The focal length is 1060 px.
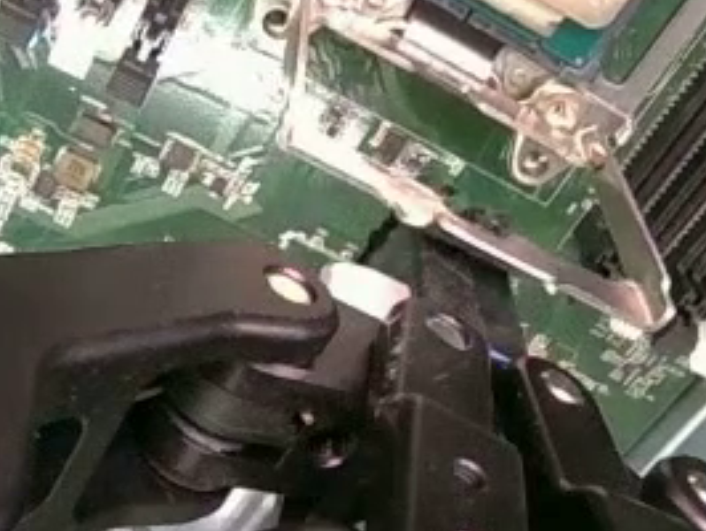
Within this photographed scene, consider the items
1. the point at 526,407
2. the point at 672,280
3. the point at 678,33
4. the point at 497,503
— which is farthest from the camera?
the point at 672,280

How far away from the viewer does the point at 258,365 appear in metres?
0.11

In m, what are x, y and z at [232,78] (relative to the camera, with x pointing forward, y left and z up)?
(0.197, 0.022, 0.034)

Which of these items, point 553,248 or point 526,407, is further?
point 553,248

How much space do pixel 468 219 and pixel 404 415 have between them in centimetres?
6.8

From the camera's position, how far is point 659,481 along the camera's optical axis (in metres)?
0.12

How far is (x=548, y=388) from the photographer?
0.419ft

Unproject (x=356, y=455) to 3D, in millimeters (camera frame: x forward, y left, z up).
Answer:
(102, 0, -19)

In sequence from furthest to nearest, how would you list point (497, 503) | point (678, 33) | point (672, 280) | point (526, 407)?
1. point (672, 280)
2. point (678, 33)
3. point (526, 407)
4. point (497, 503)

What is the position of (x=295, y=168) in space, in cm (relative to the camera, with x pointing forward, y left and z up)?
(20.6, 1.1, 1.9)

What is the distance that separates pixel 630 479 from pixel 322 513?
38mm

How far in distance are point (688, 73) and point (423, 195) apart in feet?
0.21

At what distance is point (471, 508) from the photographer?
8.7cm

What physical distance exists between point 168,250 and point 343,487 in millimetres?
31

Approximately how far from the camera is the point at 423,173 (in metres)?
0.21

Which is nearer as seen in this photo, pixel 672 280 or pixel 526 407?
pixel 526 407

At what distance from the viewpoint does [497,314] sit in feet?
0.47

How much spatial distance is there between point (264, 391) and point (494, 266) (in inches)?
2.25

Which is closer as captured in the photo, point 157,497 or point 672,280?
point 157,497

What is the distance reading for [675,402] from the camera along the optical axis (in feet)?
0.78

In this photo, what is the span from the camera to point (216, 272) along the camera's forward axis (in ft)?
0.37

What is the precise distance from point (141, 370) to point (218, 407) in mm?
14

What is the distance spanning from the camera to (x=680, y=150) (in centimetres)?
20.2
